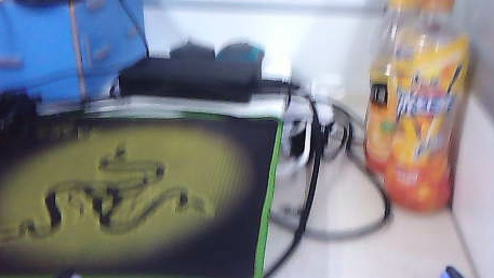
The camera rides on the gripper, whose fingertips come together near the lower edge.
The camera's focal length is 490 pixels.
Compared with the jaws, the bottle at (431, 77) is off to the right.
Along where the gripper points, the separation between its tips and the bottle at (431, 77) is 310 millimetres.
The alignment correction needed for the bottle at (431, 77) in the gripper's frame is 113 millimetres right and 146 millimetres down.
